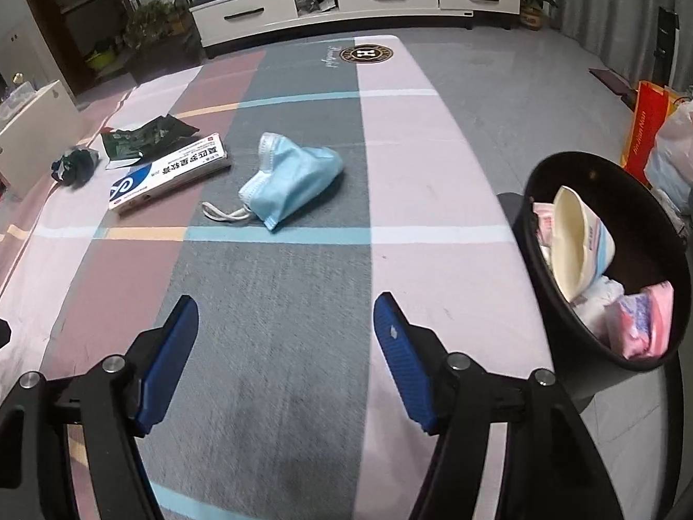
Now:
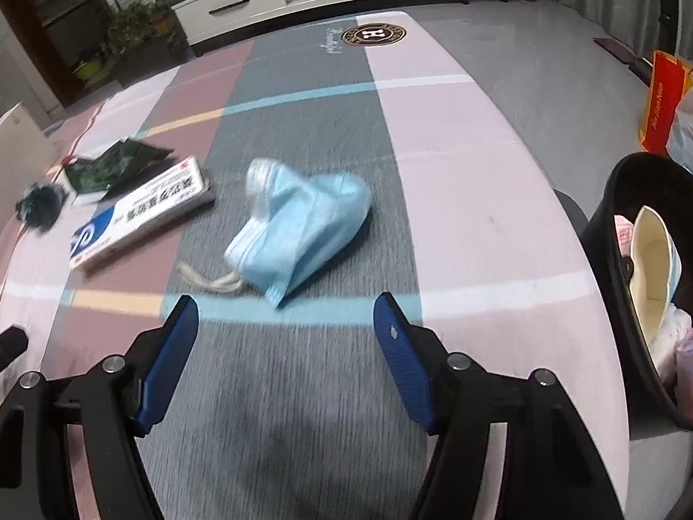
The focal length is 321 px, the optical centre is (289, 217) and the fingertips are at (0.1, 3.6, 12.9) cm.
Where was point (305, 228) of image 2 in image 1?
[295, 174]
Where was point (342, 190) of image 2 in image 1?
[321, 155]
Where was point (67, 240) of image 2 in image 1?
[104, 190]
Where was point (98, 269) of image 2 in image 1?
[131, 213]
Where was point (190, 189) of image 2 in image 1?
[215, 154]
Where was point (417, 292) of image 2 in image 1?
[369, 228]
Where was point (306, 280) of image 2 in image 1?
[294, 213]
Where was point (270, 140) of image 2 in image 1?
[275, 127]
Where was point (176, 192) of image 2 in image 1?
[203, 156]
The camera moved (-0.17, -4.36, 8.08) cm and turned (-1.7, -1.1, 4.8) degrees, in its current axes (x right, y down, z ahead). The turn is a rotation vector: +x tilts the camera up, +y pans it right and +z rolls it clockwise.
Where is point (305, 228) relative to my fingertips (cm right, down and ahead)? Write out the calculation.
In image 1: (295, 174)
Lens distortion: small
With the camera's turn undone = (295, 174) rotated by (1.7, 1.1, -4.8) degrees = (297, 164)
Parallax in y = 164 − 228 = -64 px
Pixels from centre = 164 − 217 = -53 px
Depth = (focal length × move down − pixels from centre × move ahead) / parallax = (321 × (-4.36) − (-53) × 8.08) / (-64) = (-1399.56 − (-428.24)) / (-64) = -971.32 / (-64) = 15.2 cm
Right of the camera = (x − centre x) × depth / focal length = (305 − 289) × 15.2 / 321 = 0.8 cm
Down from the camera = (y − centre y) × depth / focal length = (228 − 217) × 15.2 / 321 = 0.5 cm
Offset = (right, down, depth) − fingertips = (0.8, 0.5, 15.2) − (0.1, 3.6, 12.9) = (0.7, -3.1, 2.3) cm
If I closed now, would that point be between the fingertips? no
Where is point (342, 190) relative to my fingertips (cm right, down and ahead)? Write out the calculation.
In image 1: (321, 155)
Lens distortion: small
With the camera's turn undone = (321, 155) rotated by (1.7, 1.1, -4.8) degrees = (322, 142)
Parallax in y = 142 − 190 = -48 px
Pixels from centre = 142 − 217 = -75 px
Depth = (focal length × move down − pixels from centre × move ahead) / parallax = (321 × (-4.36) − (-75) × 8.08) / (-48) = (-1399.56 − (-606)) / (-48) = -793.56 / (-48) = 16.5 cm
Right of the camera = (x − centre x) × depth / focal length = (342 − 289) × 16.5 / 321 = 2.7 cm
Down from the camera = (y − centre y) × depth / focal length = (190 − 217) × 16.5 / 321 = -1.4 cm
Offset = (right, down, depth) − fingertips = (2.7, -1.4, 16.5) − (0.1, 3.6, 12.9) = (2.6, -5.0, 3.6) cm
If I closed now, would that point be between the fingertips? no
